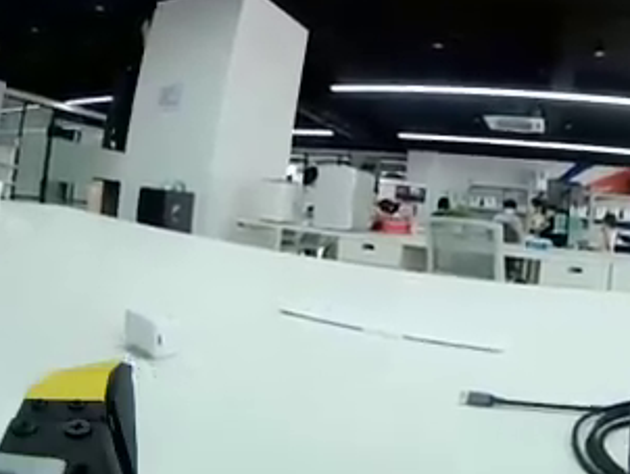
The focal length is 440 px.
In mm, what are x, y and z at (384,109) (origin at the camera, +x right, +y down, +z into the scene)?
(875, -1616, 5389)

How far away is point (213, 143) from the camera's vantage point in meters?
3.191

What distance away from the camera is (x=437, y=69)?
4458mm

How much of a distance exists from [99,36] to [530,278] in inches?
198.33

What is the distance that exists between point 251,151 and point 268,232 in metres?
0.676

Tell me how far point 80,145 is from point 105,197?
3.252 m

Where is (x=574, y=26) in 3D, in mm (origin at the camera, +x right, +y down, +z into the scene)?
(2179, -1770, 2952)

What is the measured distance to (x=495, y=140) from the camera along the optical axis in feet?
16.007

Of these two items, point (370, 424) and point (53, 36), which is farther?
point (53, 36)

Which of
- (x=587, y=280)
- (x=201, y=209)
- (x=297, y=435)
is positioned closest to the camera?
(x=297, y=435)

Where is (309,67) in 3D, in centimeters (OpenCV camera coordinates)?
(-9.6, -198.8, 495.5)

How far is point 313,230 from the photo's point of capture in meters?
2.705

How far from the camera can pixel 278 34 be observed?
3597 millimetres

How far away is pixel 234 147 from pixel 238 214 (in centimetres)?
52.3

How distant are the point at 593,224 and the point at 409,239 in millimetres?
3639

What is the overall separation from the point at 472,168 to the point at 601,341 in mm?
4977

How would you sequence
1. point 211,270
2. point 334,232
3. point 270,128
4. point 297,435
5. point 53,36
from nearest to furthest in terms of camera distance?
point 297,435 → point 211,270 → point 334,232 → point 270,128 → point 53,36

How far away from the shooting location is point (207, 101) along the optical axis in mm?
3234

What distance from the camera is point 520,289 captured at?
3.059ft

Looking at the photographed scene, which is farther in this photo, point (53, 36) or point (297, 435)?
point (53, 36)

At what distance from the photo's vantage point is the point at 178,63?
11.101 ft

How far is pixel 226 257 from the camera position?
107.9 centimetres
